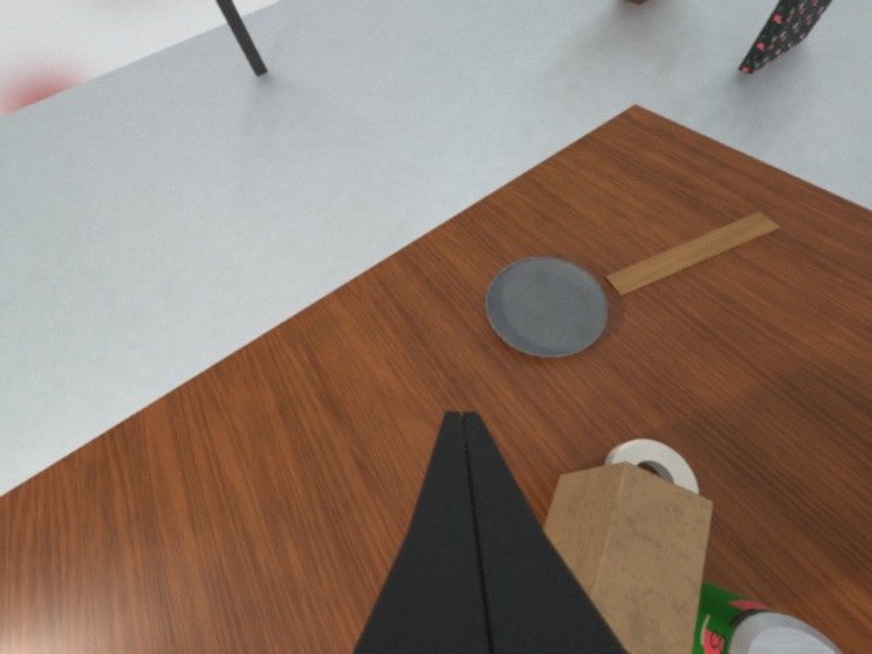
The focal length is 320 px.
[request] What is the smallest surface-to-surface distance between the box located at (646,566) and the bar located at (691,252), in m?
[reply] 0.216 m
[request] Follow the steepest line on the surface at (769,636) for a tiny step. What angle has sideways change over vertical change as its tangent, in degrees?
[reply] 88°
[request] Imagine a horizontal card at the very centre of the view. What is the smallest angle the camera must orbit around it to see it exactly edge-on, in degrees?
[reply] 62°
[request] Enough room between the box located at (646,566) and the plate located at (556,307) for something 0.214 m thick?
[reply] no
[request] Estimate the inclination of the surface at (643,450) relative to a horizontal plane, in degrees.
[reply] 0°
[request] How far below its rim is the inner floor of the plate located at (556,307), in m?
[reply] 0.009 m
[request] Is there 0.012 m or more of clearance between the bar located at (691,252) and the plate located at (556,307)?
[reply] yes
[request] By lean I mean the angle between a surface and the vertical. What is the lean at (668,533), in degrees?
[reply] 90°
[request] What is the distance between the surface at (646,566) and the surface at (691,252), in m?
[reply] 0.382 m
